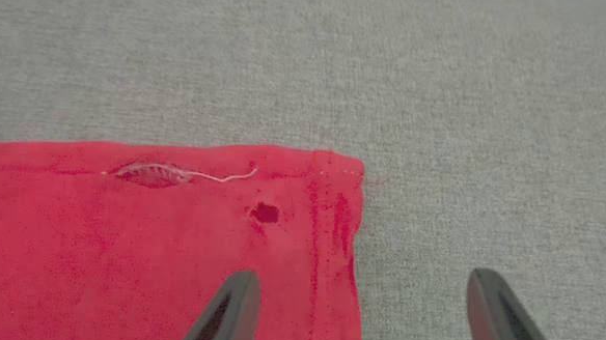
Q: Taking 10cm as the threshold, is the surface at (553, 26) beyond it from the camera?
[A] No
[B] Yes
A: [B] Yes
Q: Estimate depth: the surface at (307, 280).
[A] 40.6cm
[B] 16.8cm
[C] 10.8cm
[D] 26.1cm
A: [B] 16.8cm
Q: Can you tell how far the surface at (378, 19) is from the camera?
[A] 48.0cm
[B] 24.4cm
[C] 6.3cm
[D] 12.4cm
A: [B] 24.4cm
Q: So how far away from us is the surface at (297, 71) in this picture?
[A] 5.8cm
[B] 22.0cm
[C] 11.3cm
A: [B] 22.0cm
